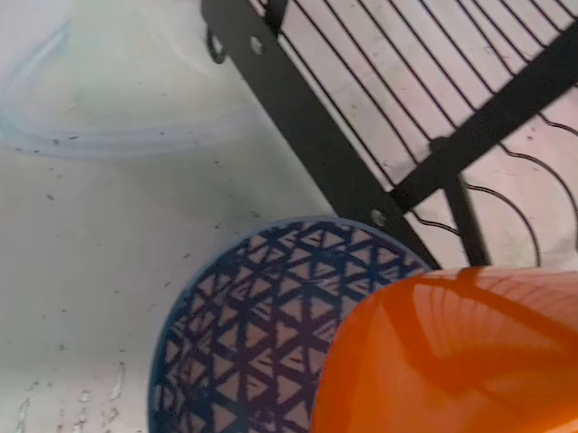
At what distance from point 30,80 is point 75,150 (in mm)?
46

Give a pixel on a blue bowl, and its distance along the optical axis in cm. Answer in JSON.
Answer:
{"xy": [241, 377], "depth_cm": 15.3}

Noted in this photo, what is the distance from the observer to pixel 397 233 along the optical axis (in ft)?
0.691

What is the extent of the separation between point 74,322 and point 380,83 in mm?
212

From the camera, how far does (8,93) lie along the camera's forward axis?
27.3 centimetres

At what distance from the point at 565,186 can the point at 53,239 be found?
0.950 feet

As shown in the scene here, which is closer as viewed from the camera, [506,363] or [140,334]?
[506,363]

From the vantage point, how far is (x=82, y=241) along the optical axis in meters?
0.254

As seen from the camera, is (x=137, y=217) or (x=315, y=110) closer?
(x=315, y=110)

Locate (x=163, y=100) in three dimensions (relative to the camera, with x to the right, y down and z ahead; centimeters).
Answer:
(-7.1, -6.0, 28.7)

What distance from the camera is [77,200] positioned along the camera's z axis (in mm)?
261

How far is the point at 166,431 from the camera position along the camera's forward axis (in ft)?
0.480

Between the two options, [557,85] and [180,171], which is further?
[180,171]

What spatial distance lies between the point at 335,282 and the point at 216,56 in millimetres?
179

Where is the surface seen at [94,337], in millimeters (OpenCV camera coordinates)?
(-95, 57, 240)

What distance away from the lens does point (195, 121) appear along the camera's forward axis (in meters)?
0.285

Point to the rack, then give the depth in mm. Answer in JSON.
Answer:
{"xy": [298, 102], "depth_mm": 233}

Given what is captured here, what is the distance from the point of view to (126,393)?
0.235 metres

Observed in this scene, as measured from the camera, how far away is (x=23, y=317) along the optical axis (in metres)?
0.238
